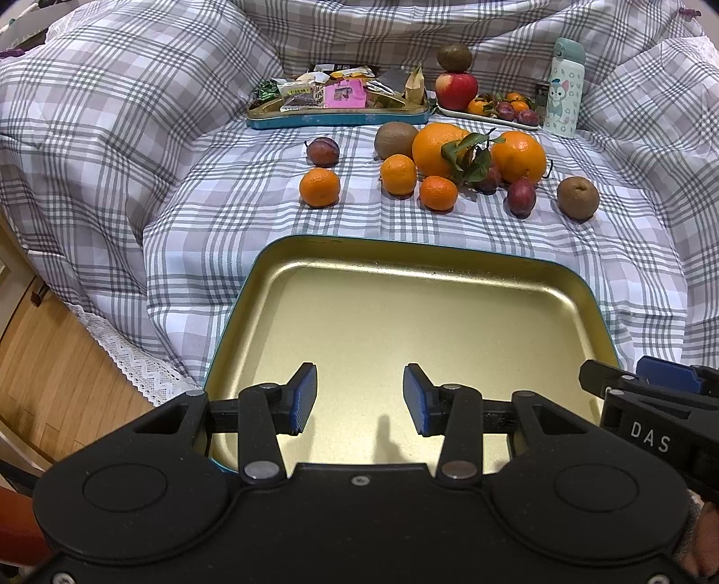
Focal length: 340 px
| range to the point at (x=304, y=386) | 0.116 m |
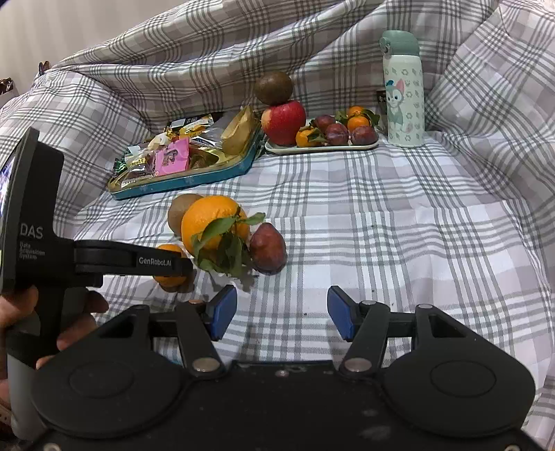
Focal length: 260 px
| range to the point at (x=277, y=131) | 0.400 m |
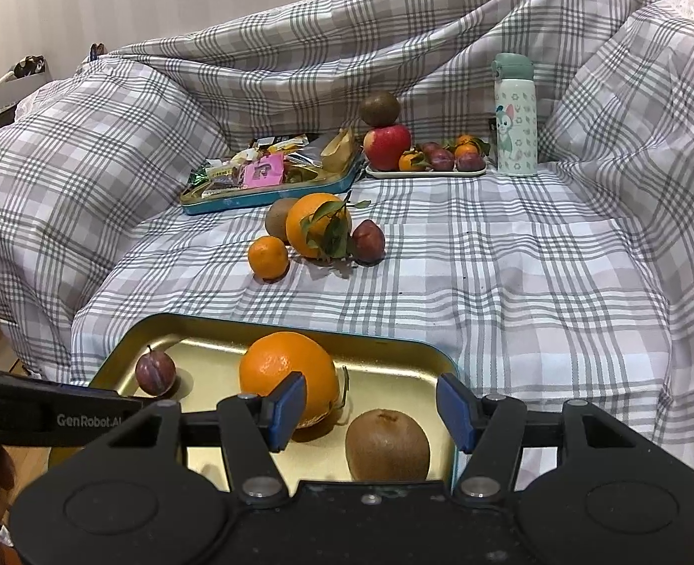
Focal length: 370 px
| range to the point at (x=653, y=388) | 0.204 m |
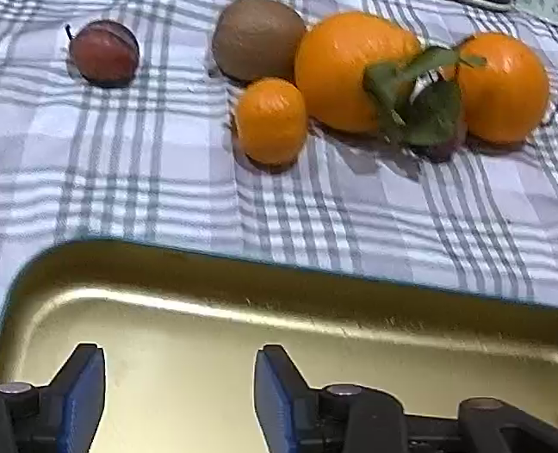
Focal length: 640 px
| range to the point at (x=362, y=430) | 0.092 m |
